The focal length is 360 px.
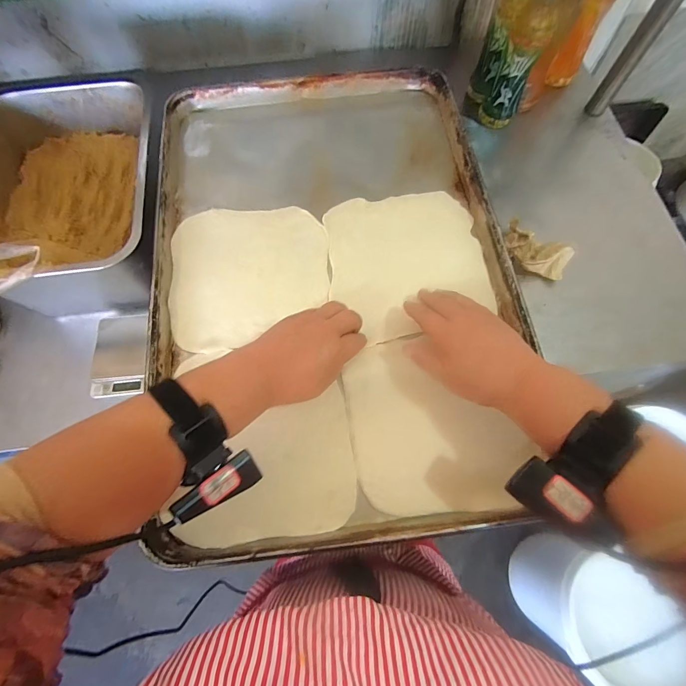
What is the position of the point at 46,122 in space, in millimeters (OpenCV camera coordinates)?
(-497, -369, 607)

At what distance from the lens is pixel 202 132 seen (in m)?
0.52

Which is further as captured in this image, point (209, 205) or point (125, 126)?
point (125, 126)

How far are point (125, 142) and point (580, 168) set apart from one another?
0.90m

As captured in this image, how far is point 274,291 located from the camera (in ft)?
1.38

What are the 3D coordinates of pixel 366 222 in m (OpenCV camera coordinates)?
(0.030, -0.153, 0.460)

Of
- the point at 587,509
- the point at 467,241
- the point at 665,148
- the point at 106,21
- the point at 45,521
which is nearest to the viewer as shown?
the point at 45,521

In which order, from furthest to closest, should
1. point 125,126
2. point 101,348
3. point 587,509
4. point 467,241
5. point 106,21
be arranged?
point 106,21 → point 125,126 → point 101,348 → point 467,241 → point 587,509

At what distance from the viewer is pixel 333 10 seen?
76.6 cm

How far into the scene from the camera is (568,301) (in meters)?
0.59

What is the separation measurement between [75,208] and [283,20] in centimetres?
59.2

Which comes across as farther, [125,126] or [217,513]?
[125,126]

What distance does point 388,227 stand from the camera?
460 millimetres

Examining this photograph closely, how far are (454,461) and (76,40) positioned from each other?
109.7 cm

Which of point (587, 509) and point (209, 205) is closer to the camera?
point (587, 509)

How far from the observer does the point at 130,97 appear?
59.7cm

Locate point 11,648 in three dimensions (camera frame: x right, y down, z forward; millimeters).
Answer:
(-161, 148, 175)

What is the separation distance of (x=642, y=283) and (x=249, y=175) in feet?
2.03

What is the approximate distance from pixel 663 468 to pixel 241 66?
1.06 meters

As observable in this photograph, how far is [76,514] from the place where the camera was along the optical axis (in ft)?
0.70

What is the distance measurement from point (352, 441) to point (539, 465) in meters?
0.17

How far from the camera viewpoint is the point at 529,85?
0.69 metres

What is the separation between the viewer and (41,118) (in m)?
0.60
